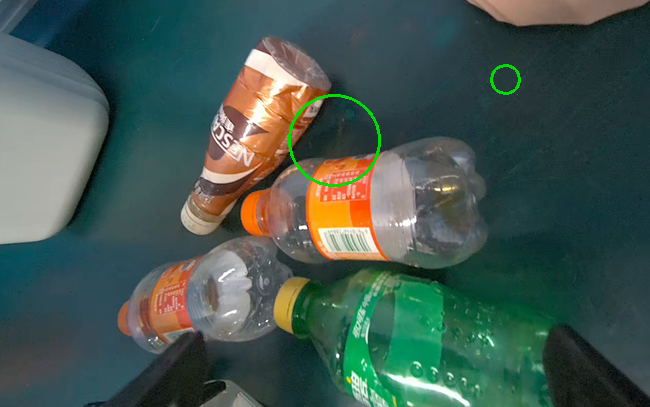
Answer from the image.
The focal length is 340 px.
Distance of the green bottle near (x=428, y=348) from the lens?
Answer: Roughly 15.6 cm.
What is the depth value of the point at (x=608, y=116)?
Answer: About 16.0 cm.
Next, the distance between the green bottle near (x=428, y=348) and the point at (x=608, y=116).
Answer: Around 14.3 cm.
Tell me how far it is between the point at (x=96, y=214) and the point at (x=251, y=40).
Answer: It comes to 28.5 cm.
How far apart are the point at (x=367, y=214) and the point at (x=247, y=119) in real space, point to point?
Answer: Estimated: 10.3 cm.
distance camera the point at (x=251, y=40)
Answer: I'd say 32.3 cm.
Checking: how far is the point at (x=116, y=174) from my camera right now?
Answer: Estimated at 43.4 cm.
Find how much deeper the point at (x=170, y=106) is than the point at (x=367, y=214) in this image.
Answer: 21.4 cm farther.
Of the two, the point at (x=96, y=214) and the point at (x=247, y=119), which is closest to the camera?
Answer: The point at (x=247, y=119) is closer.
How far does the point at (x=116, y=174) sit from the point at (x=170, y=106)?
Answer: About 11.1 cm, straight-line.
